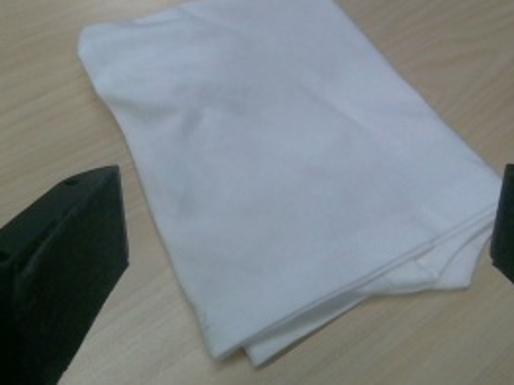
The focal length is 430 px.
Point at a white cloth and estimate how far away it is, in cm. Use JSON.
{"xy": [321, 194], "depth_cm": 22.0}
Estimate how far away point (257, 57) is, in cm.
27.1
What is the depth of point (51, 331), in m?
0.068
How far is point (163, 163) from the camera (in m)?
0.232
